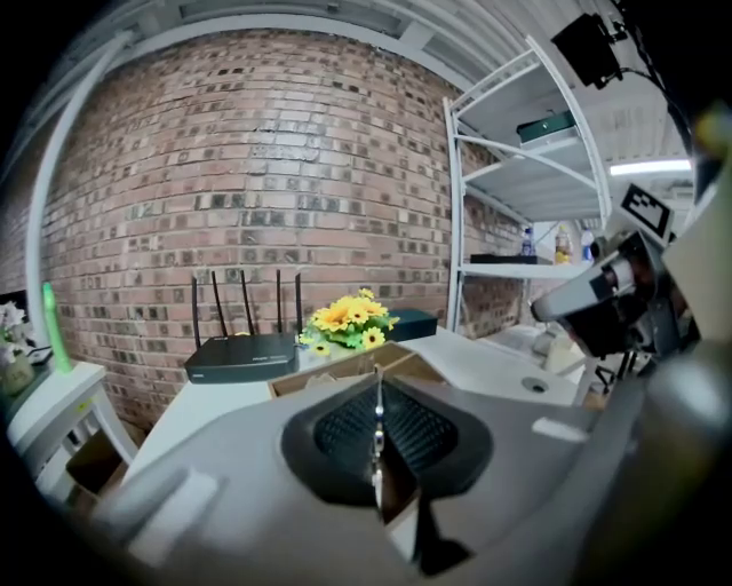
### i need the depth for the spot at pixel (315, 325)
31.0 cm

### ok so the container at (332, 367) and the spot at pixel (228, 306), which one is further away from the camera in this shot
the spot at pixel (228, 306)

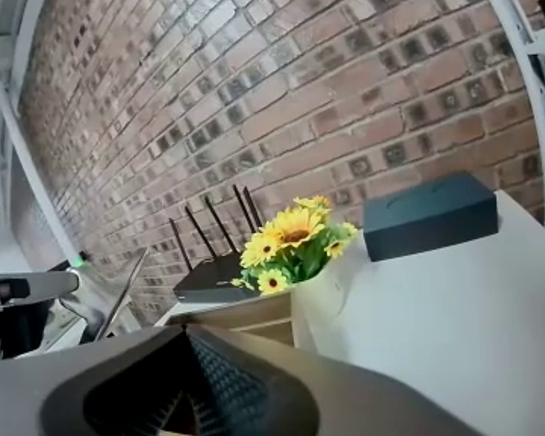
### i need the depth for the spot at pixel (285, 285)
28.9 cm

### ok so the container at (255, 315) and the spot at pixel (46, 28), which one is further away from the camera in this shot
the spot at pixel (46, 28)

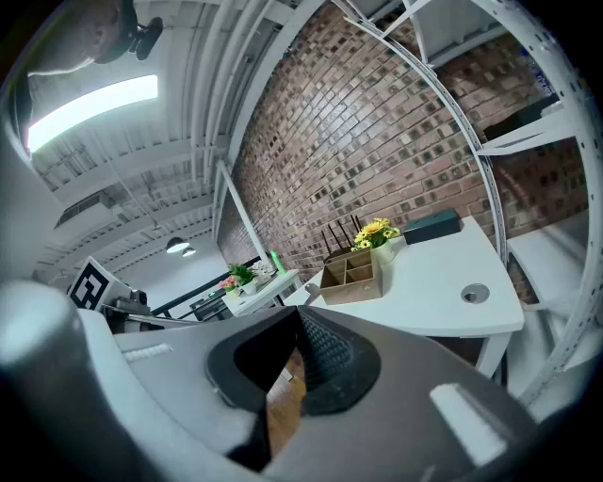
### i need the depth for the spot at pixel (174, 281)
334.5 cm

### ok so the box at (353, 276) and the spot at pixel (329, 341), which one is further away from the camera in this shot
the box at (353, 276)

